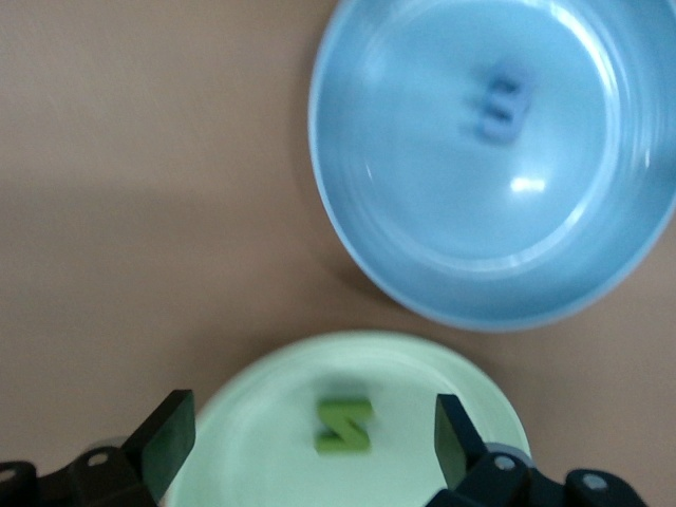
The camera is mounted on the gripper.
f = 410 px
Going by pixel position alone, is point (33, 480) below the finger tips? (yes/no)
yes
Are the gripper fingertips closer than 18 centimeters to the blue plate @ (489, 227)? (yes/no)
yes
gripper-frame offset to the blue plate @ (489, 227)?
right 9.2 centimeters, up 7.3 centimeters, forward 6.9 centimeters
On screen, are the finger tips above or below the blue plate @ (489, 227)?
below
